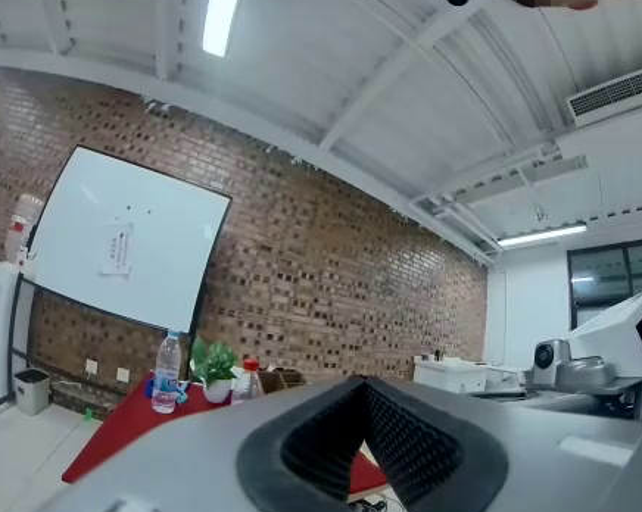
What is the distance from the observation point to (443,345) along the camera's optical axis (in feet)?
8.143

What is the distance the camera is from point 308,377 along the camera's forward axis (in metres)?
1.756

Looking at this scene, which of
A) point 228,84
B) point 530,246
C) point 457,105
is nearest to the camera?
point 457,105

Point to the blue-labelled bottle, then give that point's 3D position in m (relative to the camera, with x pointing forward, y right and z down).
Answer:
(165,375), at (0.502, -0.425, 0.306)

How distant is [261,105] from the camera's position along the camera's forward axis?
202.6cm

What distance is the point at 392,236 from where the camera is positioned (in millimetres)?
2414

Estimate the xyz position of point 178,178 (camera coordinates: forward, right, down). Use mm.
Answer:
(1355, -942, -508)

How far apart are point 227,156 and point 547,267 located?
4439 mm

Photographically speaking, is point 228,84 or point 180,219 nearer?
point 180,219

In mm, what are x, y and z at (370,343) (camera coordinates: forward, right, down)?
(2058, 472, 873)

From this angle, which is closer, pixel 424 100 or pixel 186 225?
pixel 186 225

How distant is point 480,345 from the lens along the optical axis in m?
2.855

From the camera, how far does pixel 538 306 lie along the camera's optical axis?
2342 mm

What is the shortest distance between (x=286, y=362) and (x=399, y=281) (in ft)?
4.760

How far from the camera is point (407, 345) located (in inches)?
87.95

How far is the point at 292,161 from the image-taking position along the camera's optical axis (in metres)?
2.070

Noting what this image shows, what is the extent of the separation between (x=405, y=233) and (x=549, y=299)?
2.566 metres

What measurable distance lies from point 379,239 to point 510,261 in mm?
2645
